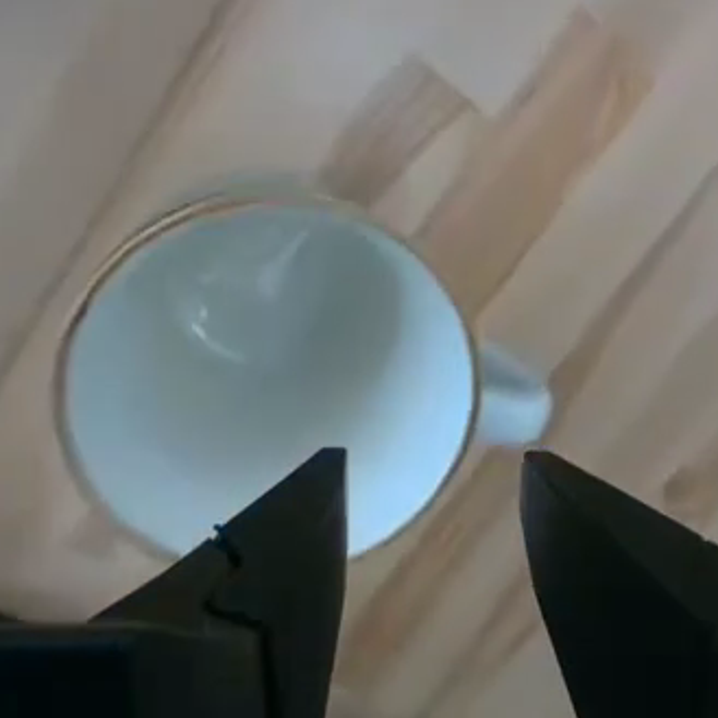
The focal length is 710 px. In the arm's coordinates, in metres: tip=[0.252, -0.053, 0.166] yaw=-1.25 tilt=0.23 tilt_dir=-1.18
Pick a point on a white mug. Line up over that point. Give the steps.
White mug: pixel (254, 372)
Where the gripper would land: (313, 287)
Error right in the picture ≈ -0.021 m
Error up in the picture ≈ -0.028 m
Picture right, in the arm's axes = (cos(yaw), sin(yaw)) = (cos(-1.25), sin(-1.25)) = (0.315, -0.949)
Picture up, in the arm's axes = (-sin(yaw), cos(yaw)) = (0.949, 0.315)
Move = error right × picture right + error up × picture up = -0.021 × (0.315, -0.949) + (-0.028) × (0.949, 0.315) = (-0.033, 0.011) m
Target = tip + move = (0.252, -0.053) + (-0.033, 0.011) = (0.219, -0.042) m
Distance to move = √((-0.033)² + 0.011²) = 0.035 m
Lined up before the move (within 0.02 m)? 0.035 ≥ 0.02, so no
